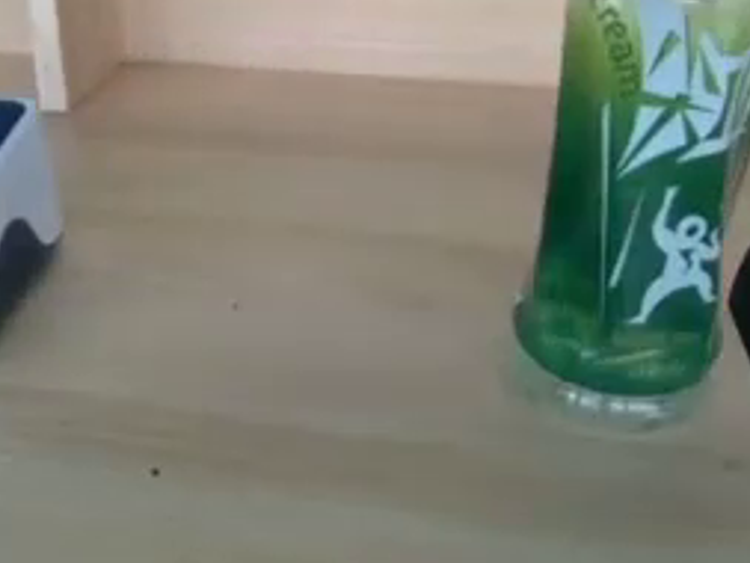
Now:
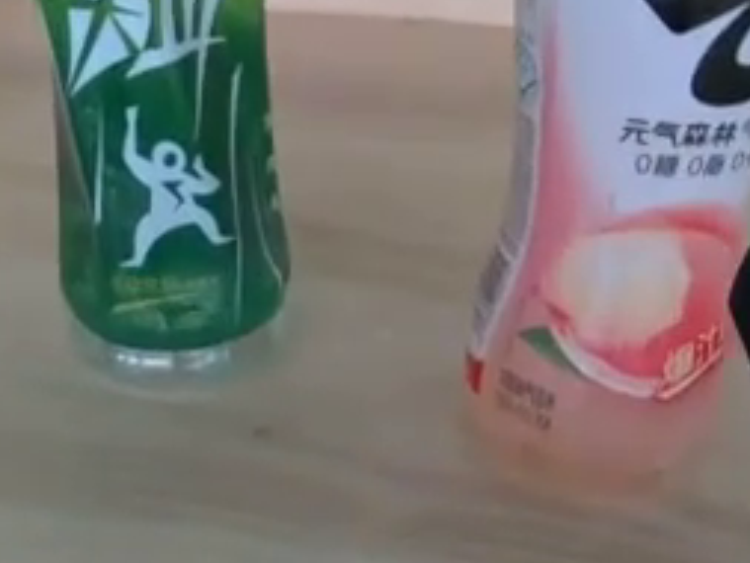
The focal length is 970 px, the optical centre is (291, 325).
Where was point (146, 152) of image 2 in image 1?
[673, 225]
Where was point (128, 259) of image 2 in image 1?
[634, 316]
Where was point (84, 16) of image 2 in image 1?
[654, 112]
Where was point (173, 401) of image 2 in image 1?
[630, 439]
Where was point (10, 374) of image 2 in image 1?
[471, 421]
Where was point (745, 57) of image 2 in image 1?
out of view
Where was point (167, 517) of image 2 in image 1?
[696, 539]
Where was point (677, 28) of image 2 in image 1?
out of view
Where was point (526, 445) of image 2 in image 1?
out of view
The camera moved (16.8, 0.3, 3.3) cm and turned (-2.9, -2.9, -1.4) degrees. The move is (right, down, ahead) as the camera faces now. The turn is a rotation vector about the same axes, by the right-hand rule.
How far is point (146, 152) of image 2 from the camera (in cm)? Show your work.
Same point in image 1: (673, 225)
Lens distortion: small
With the camera's turn undone = (673, 225) rotated by (2.9, 2.9, 1.4) degrees = (737, 183)
Shift in x = 737 - 146 = 591 px
Pixels from centre = 737 - 291 = 446 px
Depth = (focal length * move right - pixels from centre * move ahead) / shift = (970 * 16.8 - 446 * 3.3) / 591 = (16296 - 1471.8) / 591 = 14824.2 / 591 = 25.1 cm
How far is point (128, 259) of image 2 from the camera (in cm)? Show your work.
Same point in image 1: (634, 316)
Lens distortion: small
With the camera's turn undone = (634, 316) rotated by (2.9, 2.9, 1.4) degrees = (692, 275)
Shift in x = 692 - 128 = 564 px
Pixels from centre = 692 - 291 = 401 px
Depth = (focal length * move right - pixels from centre * move ahead) / shift = (970 * 16.8 - 401 * 3.3) / 564 = (16296 - 1323.3) / 564 = 14972.7 / 564 = 26.5 cm
